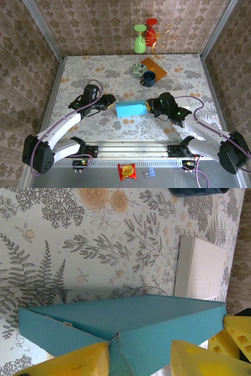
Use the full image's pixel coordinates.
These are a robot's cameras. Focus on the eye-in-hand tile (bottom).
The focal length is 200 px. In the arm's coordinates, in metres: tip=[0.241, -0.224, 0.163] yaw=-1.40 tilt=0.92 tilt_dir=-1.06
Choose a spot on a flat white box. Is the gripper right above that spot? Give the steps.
Flat white box: at (201, 270)
Spot straight below the gripper: (114, 340)
Gap right in the picture ≈ 0.344 m
Gap up in the picture ≈ -0.013 m, ignoring height (the point only appears above the landing spot because of the viewpoint)
Picture right, in the arm's axes = (cos(yaw), sin(yaw)) = (cos(-1.40), sin(-1.40)) = (0.170, -0.985)
Picture up, in the arm's axes = (-sin(yaw), cos(yaw)) = (0.985, 0.170)
Move = gap right × picture right + gap up × picture up = 0.344 × (0.170, -0.985) + (-0.013) × (0.985, 0.170) = (0.046, -0.341) m
Goal = tip + move = (0.241, -0.224) + (0.046, -0.341) = (0.287, -0.565) m
Distance to move = √(0.046² + (-0.341)²) = 0.344 m
Lined up (within 0.02 m)? 0.344 ≥ 0.02, so no
